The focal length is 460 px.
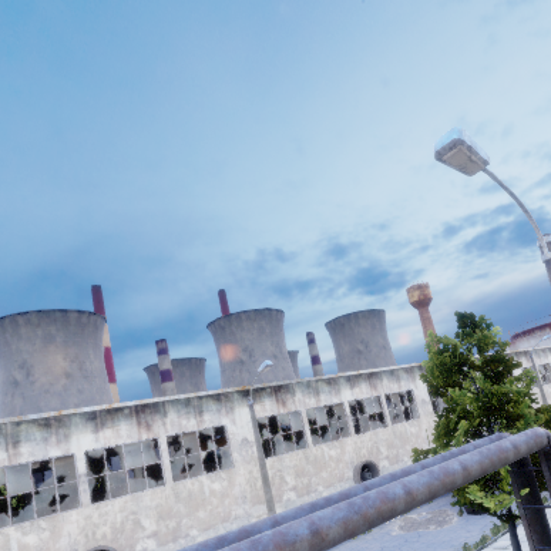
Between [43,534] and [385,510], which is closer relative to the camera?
[385,510]

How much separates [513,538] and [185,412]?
18473 mm

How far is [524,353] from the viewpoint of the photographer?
50.1 meters

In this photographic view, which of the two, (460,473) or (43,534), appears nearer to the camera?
(460,473)

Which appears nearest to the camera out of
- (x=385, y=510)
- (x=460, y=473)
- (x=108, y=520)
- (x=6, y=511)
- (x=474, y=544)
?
(x=385, y=510)

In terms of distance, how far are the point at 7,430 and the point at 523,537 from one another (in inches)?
930

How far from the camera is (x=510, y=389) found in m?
12.8

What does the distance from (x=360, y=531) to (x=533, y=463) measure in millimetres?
9382

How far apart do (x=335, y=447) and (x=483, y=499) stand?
65.6ft

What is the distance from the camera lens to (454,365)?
14371 mm

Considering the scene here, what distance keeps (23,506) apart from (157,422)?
24.3 metres

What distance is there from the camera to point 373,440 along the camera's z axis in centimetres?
3260

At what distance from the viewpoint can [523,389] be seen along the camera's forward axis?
12439 millimetres

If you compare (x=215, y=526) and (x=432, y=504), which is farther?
(x=432, y=504)

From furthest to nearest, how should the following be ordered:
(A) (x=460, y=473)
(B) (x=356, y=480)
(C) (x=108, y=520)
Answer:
(B) (x=356, y=480)
(C) (x=108, y=520)
(A) (x=460, y=473)

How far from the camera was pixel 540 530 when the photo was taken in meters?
11.0

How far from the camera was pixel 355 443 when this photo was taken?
31.6 metres

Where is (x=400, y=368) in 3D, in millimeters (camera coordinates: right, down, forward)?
(10762, 8095, 37069)

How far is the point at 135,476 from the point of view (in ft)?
84.9

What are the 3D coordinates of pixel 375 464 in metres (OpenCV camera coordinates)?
(7.30, 13.96, 30.90)

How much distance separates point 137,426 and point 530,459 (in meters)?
19.5

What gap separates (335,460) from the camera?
30041 millimetres

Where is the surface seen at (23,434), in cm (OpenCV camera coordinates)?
(-1150, 759, 2165)
